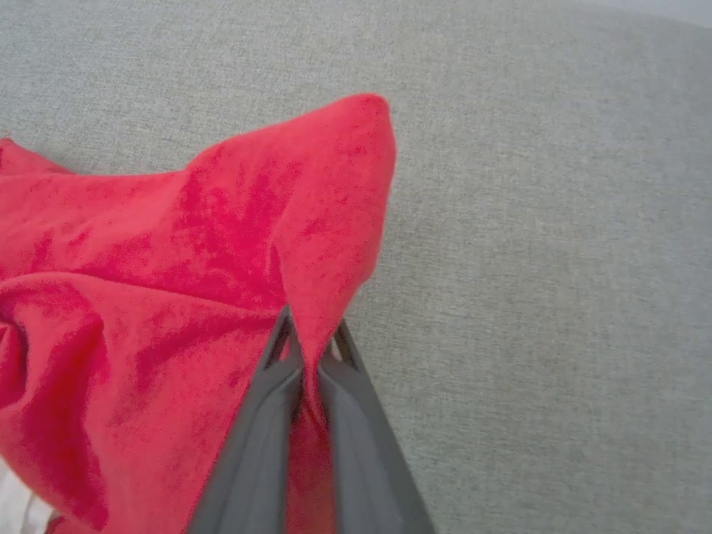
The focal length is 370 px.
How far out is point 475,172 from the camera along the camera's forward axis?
8.18 inches

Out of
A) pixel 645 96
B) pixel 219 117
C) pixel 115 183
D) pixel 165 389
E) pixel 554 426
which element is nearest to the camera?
pixel 165 389

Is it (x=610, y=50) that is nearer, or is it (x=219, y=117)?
(x=219, y=117)

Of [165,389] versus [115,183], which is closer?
[165,389]

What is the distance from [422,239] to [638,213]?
0.124m

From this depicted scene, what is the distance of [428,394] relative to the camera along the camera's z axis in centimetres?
16.8

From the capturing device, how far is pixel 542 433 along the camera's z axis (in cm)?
17.1

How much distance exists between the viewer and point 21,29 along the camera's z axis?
0.686ft

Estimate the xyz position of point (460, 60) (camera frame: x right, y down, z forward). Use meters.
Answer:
(0.066, -0.131, 0.240)

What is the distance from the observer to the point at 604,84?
25.2 centimetres

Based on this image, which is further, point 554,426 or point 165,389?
point 554,426

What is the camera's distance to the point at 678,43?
281 mm

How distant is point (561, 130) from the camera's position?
0.749 feet

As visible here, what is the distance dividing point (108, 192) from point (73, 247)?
0.091 feet

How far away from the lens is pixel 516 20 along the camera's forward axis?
0.265 metres

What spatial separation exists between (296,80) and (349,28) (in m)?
0.061

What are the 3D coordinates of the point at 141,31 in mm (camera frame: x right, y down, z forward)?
(-139, -154, 218)

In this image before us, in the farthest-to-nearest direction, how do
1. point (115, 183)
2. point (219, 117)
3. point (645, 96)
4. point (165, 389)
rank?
point (645, 96)
point (219, 117)
point (115, 183)
point (165, 389)

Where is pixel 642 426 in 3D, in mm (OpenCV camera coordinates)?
(130, 73, 179)

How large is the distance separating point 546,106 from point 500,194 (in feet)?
0.251

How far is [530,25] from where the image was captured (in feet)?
0.871

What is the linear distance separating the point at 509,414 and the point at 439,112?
0.164m

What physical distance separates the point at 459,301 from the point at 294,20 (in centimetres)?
20.9
